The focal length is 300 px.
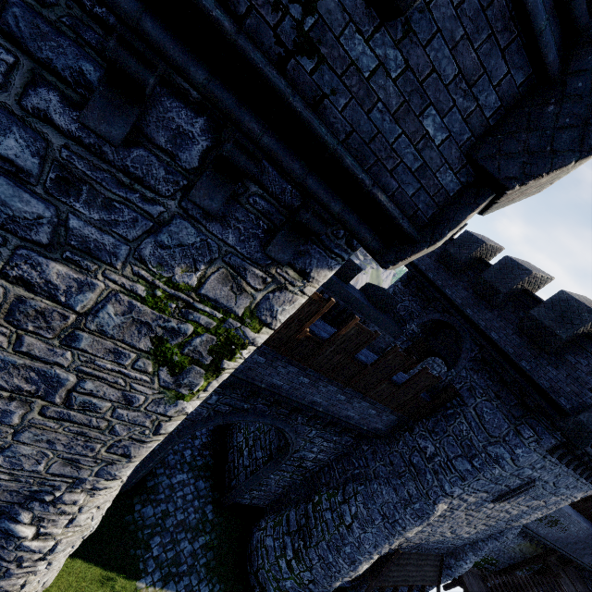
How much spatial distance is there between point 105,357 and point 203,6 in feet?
13.5

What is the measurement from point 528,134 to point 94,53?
12.4 feet

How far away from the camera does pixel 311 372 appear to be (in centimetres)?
952

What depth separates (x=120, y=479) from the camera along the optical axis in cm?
623

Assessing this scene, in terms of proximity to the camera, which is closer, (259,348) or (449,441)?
(259,348)

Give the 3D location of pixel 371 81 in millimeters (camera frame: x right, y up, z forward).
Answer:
(616, 1751, 2420)

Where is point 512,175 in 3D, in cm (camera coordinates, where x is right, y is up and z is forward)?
(202, 113, 276)

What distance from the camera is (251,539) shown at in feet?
46.4

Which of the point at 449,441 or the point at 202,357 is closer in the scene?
the point at 202,357

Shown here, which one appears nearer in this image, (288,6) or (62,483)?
(288,6)

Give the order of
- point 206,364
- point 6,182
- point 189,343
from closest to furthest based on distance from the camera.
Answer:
point 6,182 < point 189,343 < point 206,364

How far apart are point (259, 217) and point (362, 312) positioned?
1069 cm

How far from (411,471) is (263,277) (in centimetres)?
1159

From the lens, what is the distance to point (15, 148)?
2.63 metres

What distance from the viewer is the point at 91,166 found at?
111 inches

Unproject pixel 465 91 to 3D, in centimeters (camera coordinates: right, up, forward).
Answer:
(148, 179, 259)

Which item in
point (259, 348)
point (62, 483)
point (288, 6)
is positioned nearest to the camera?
point (288, 6)

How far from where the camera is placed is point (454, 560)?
15953 millimetres

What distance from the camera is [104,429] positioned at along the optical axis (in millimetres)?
5047

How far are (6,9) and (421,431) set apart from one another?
14.4 meters

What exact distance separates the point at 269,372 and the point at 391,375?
13.5 feet

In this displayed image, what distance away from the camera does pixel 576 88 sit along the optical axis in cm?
255

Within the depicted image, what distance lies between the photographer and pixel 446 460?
10.9 meters
